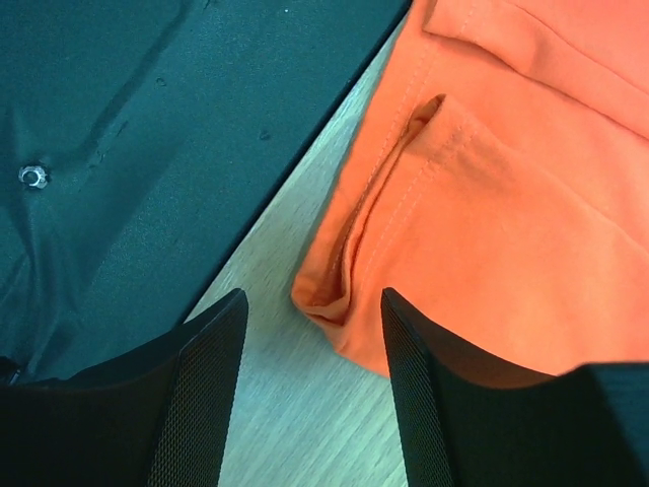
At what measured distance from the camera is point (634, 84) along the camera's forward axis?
17.5 cm

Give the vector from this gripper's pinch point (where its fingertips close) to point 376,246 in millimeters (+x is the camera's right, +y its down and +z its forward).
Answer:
(26, -19, 20)

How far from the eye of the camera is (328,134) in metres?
0.161

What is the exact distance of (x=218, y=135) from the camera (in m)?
0.156

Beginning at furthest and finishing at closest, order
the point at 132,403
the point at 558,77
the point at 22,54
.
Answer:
1. the point at 558,77
2. the point at 22,54
3. the point at 132,403

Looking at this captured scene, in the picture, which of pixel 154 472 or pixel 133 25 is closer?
pixel 154 472

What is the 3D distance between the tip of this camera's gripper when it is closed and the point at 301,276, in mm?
21

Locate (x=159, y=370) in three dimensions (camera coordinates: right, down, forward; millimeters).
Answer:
(-32, 24, 77)

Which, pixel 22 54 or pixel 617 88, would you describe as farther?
pixel 617 88

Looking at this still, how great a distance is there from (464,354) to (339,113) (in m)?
0.111

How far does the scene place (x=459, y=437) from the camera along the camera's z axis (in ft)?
0.207

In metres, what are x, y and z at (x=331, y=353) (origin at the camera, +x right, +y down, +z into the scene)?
(0.002, 0.047, 0.176)

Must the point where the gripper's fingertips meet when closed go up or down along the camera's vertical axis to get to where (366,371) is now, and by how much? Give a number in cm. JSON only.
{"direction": "down", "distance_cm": 3.7}

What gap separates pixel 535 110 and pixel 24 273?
22.0 cm

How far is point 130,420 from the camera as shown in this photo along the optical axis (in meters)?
0.065

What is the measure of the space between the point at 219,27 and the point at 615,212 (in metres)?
0.189

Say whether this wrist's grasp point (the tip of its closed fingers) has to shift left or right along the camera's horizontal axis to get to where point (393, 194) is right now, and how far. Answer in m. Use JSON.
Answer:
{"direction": "right", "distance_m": 0.033}

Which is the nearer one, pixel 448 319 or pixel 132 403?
pixel 132 403

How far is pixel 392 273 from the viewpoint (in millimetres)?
174

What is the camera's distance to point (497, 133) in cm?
17.0

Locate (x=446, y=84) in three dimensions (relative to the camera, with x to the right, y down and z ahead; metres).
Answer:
(0.049, -0.067, 0.164)

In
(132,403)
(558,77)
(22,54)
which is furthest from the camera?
(558,77)

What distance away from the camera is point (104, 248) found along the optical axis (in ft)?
0.515

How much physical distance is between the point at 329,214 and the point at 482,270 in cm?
7.4

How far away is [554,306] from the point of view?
187 mm

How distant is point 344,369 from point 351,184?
82 mm

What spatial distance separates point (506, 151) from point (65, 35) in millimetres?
173
